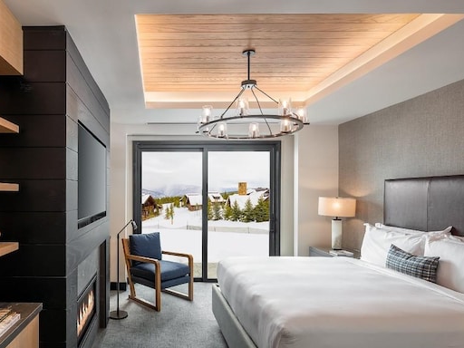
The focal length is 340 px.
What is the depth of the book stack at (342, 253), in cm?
415.6
